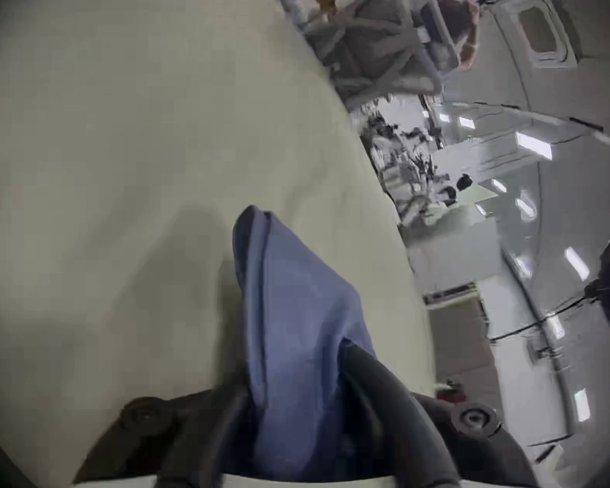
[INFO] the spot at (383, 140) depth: 3.22 m
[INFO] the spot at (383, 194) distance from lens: 0.88 m
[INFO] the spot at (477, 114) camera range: 4.50 m
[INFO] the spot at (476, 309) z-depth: 1.04 m
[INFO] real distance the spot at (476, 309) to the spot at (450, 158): 5.19 m
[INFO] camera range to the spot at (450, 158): 4.61 m
